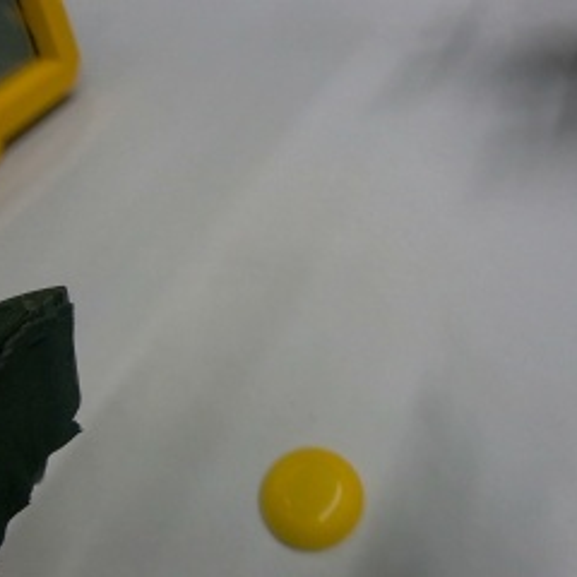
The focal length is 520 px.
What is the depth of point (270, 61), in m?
0.326
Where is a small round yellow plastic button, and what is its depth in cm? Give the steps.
Pixel: (311, 496)
Edges: (260, 498), (361, 498)
Size in pixels = 361 − 260 = 101 px
Real size ≈ 2.9 cm
Depth = focal length × real size ÷ size in pixels = 520 × 2.9 ÷ 101 = 14.9 cm
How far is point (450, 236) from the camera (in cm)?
22.0
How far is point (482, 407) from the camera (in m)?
0.169
